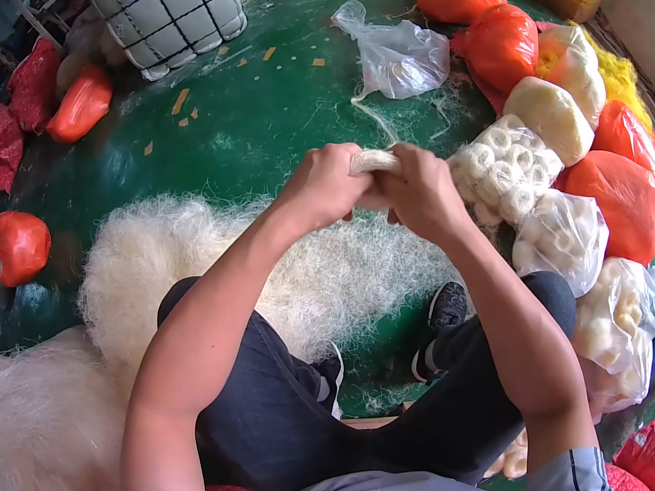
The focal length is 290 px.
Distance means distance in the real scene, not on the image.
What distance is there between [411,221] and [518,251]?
632 millimetres

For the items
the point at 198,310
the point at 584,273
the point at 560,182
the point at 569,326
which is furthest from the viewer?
the point at 560,182

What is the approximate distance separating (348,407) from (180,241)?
25.30 inches

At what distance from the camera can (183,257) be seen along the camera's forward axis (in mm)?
651

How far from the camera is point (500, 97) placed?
84.9 cm

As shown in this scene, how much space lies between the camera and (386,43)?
36.79 inches

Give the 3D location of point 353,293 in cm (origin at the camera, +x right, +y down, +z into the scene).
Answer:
(7.1, 13.2, 78.4)

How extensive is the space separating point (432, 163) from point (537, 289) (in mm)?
218

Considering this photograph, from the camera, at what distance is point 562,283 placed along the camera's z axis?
29.0cm

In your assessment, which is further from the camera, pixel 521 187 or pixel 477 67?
pixel 477 67

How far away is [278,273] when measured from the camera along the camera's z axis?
761mm

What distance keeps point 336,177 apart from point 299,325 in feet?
1.747

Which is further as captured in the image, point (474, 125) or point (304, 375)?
point (474, 125)

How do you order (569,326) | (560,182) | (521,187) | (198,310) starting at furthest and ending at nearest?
(560,182) → (521,187) → (569,326) → (198,310)

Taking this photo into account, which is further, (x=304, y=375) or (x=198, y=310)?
(x=304, y=375)

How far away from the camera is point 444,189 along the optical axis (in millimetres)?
265

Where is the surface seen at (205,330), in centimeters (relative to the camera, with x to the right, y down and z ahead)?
(-10.9, 7.4, 23.5)

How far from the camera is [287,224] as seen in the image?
0.859ft

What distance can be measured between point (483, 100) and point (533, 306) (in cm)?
101.0

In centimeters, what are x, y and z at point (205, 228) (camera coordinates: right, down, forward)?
(-31.6, -4.6, 70.9)

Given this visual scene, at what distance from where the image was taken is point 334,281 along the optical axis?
794mm

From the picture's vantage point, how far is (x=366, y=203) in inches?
12.48

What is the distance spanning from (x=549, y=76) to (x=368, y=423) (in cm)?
145.8
